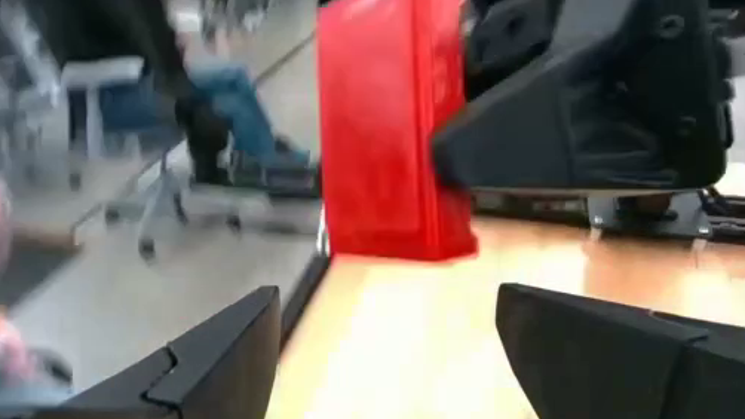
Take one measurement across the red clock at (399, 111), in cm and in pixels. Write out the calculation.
Actual size ≈ 3.3 cm
Opposite edges: (319, 116), (457, 109)
Size in pixels = √((457 - 319)² + (116 - 109)²) = 138 px
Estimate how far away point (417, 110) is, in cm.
9.8
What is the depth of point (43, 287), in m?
1.941
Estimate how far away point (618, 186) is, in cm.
12.0
